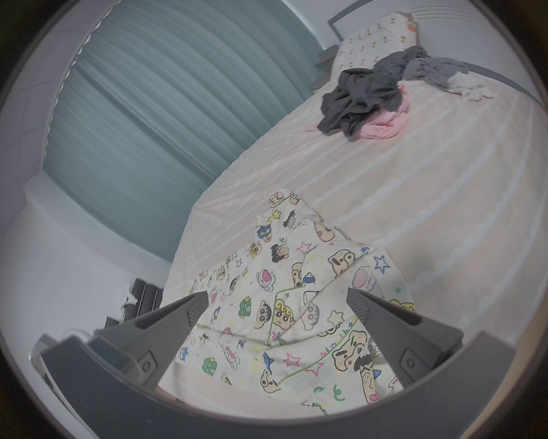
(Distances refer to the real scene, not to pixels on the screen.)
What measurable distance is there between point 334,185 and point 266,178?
31.0cm

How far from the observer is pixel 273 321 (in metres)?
0.213

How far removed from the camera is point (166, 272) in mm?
1861

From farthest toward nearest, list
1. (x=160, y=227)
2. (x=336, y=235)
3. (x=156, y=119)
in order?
1. (x=160, y=227)
2. (x=156, y=119)
3. (x=336, y=235)

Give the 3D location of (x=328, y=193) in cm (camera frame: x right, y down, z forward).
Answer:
(12.2, -5.8, 31.5)

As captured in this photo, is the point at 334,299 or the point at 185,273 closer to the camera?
the point at 334,299

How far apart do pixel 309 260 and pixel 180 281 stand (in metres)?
0.685

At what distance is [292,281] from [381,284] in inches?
5.61

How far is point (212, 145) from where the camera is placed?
1.265 meters

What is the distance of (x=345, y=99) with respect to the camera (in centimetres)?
33.8

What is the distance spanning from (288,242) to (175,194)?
5.611 feet

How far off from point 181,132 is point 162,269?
6.255 ft

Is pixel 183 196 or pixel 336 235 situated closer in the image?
pixel 336 235

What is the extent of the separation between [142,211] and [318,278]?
2.144 meters

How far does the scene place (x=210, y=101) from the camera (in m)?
1.016

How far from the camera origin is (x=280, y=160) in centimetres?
57.3

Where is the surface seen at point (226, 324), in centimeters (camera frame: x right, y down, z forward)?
(-10.9, 24.3, 28.9)

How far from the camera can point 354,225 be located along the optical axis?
0.772ft

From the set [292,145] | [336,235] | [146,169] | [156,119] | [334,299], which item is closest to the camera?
[334,299]

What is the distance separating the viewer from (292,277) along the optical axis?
247 mm

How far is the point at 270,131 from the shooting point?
3.284 feet

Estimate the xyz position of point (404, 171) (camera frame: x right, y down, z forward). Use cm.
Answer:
(24.2, -8.9, 21.1)

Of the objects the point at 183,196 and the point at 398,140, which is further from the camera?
the point at 183,196
